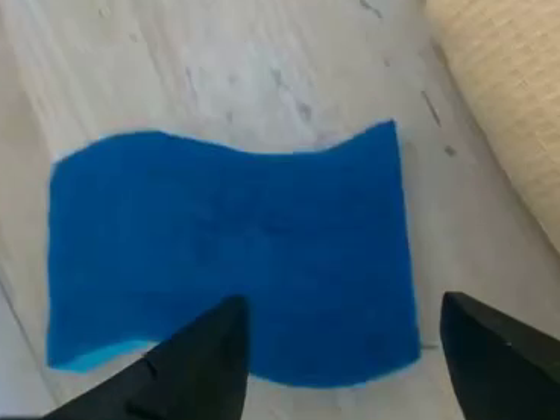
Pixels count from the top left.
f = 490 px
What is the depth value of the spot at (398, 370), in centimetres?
13.2 cm
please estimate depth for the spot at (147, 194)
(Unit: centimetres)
15.3 cm
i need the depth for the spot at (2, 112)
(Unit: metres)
0.178 m
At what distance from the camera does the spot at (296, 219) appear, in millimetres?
142 mm
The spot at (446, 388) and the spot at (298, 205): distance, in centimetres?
6.4 cm
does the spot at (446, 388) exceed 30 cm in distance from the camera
no
